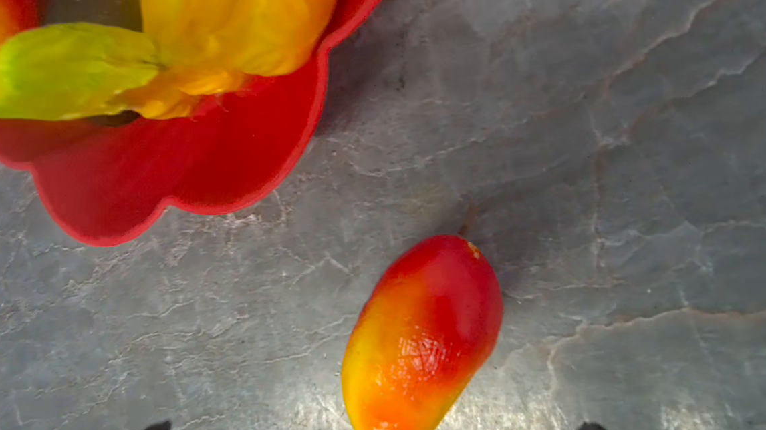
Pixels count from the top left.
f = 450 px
Along its longest axis, the smooth red-orange mango at (x=426, y=332) measures 7.6 cm.
The breadth of the smooth red-orange mango at (x=426, y=332) is about 4.2 cm.
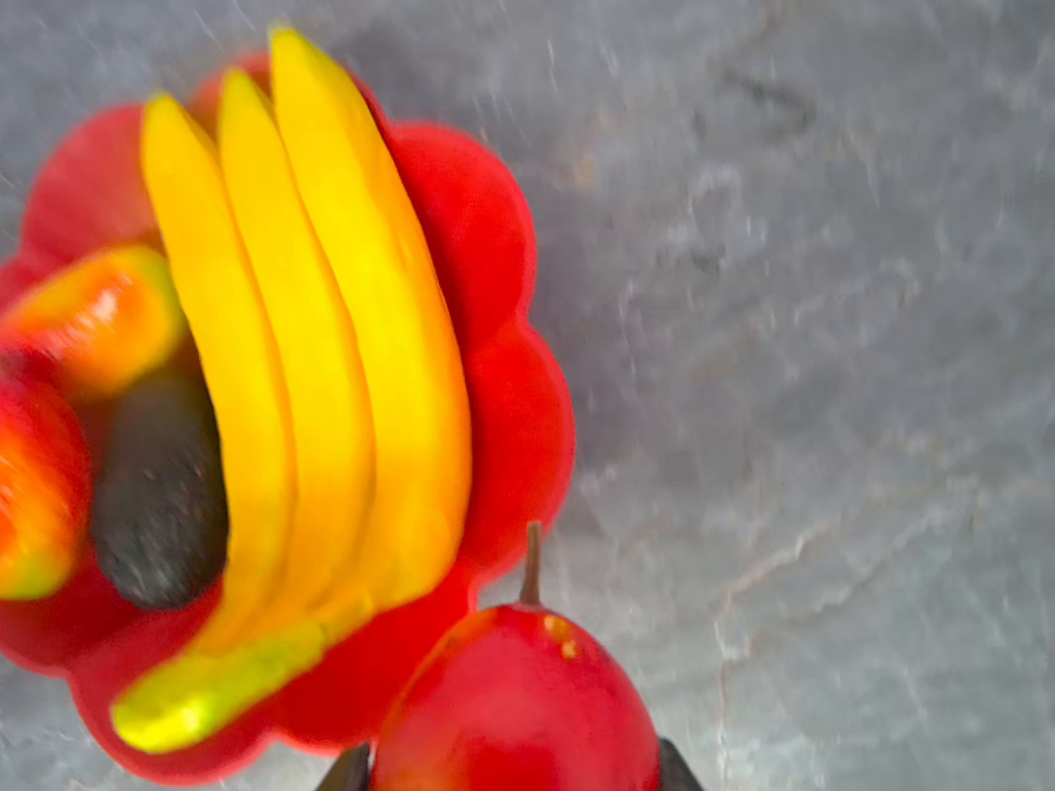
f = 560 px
Along its longest axis, the dark bumpy avocado measures 8.9 cm.
